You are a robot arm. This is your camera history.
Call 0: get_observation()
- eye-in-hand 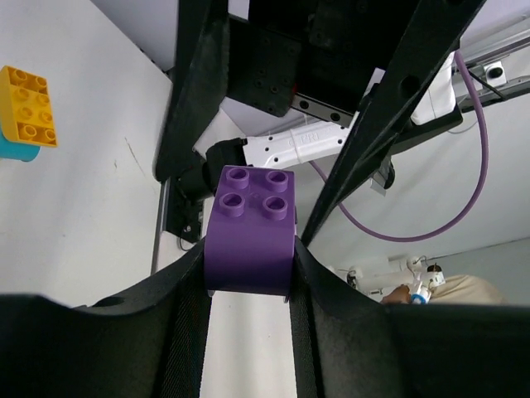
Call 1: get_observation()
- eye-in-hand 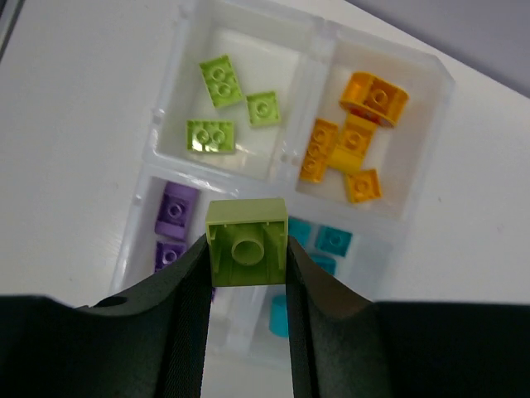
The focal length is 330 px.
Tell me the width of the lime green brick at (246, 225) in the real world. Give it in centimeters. about 3.2 centimeters
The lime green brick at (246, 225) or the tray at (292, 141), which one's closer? the lime green brick
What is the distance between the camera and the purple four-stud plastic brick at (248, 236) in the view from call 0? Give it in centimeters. about 11.1 centimeters
